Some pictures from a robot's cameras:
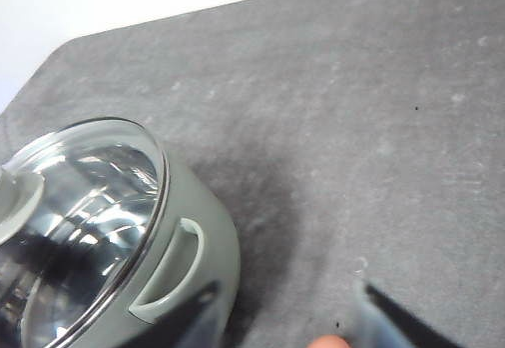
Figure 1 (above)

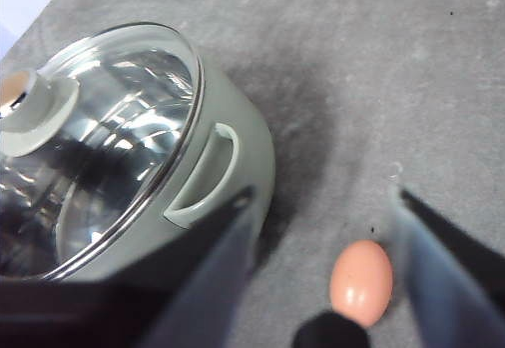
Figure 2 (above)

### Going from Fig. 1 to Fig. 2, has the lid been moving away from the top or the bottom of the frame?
the bottom

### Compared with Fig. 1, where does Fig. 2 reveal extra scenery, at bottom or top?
bottom

